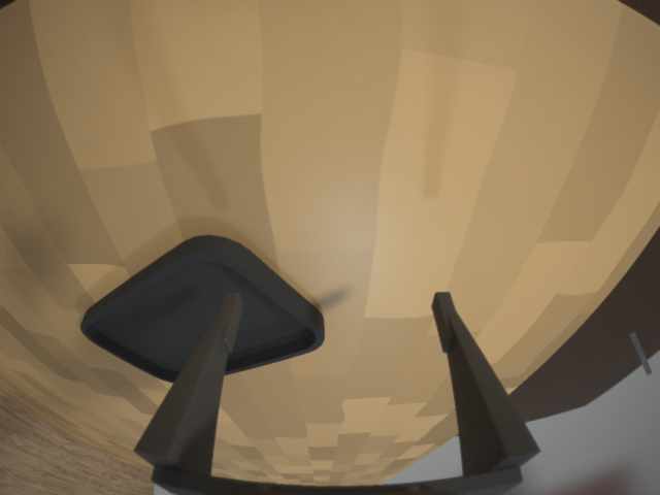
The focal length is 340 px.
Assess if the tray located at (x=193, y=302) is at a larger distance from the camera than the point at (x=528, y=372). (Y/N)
N.

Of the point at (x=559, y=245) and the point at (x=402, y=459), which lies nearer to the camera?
The point at (x=559, y=245).

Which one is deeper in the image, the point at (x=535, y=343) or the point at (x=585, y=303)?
The point at (x=535, y=343).

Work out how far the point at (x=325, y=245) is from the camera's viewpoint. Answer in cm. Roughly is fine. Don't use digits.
Seventeen centimetres.

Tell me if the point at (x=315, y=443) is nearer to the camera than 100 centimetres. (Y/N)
Y.

